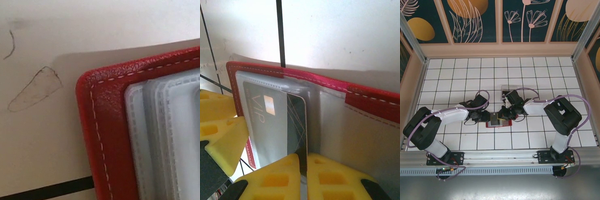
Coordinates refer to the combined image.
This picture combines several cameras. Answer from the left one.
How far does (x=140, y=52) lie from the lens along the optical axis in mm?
90

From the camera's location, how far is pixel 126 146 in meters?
0.086

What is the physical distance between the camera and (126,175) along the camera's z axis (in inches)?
3.42

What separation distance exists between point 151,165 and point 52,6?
0.163 feet

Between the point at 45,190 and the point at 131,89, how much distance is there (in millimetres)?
38

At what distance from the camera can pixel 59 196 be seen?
9.2 cm

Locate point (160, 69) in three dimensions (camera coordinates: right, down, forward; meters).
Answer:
(0.016, -0.008, 0.086)

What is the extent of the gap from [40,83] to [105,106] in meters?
0.018

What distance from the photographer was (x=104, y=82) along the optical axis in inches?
3.25

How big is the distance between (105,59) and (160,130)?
24mm

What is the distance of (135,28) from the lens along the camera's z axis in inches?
3.47

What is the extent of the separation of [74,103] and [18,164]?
0.073 feet

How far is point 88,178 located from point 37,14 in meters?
0.047

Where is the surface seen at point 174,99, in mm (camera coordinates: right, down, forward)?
(19, 0, 81)

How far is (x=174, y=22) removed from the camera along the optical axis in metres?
0.091

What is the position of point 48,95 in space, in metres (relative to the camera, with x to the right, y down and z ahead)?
(-0.013, -0.001, 0.085)

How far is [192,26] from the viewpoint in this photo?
9.2 centimetres

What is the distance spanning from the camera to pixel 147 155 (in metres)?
0.086
